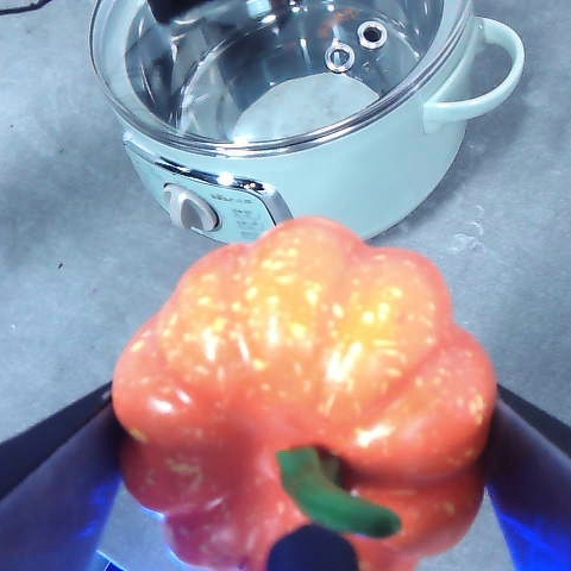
Query: Check whether the end effector's approach axis comes within 0.03 meters of the pot at 390,180. (yes/no)
Result: No.
Query: Along the tool's pointing axis, how far past the tip is the pot at 390,180?
Result: 0.218 meters.
Query: What's the depth to the orange pumpkin at 306,345?
Result: 0.089 meters.
Query: Looking through the gripper camera, what's the vertical distance between the gripper's aim line and the orange pumpkin at 306,345?
Result: Up: 0.031 meters.
